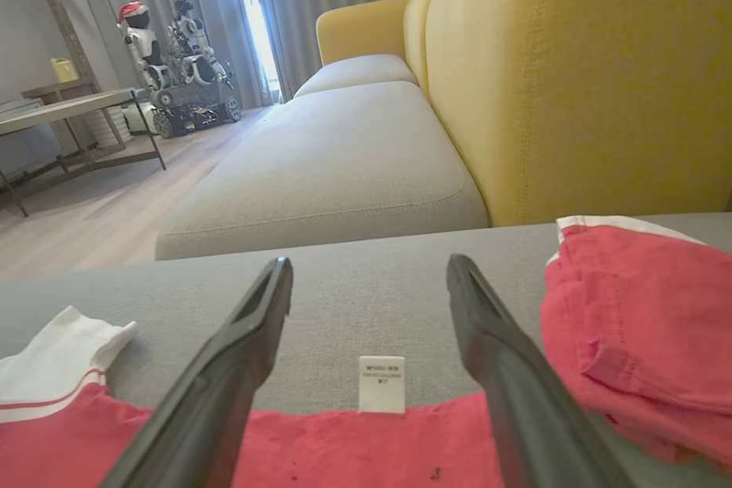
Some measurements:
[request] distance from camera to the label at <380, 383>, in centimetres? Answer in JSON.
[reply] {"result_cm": 23.0}
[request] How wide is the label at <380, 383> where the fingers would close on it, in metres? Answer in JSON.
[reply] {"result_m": 0.028}
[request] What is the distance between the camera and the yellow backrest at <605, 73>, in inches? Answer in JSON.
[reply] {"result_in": 16.8}
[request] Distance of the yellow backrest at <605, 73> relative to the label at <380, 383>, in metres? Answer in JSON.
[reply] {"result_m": 0.427}
